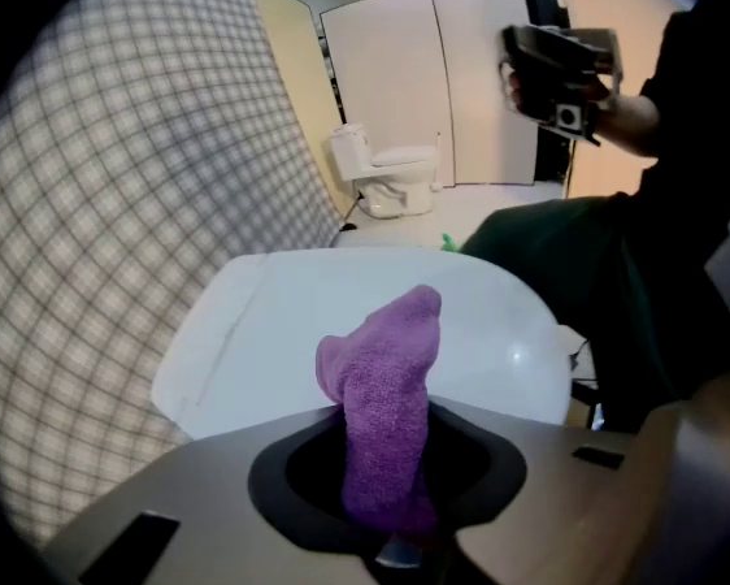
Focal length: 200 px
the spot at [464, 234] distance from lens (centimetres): 108.7
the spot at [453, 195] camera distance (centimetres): 148.5
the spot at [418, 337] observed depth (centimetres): 9.2
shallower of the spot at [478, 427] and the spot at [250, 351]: spot at [478, 427]
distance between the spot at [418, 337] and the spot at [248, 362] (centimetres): 28.0
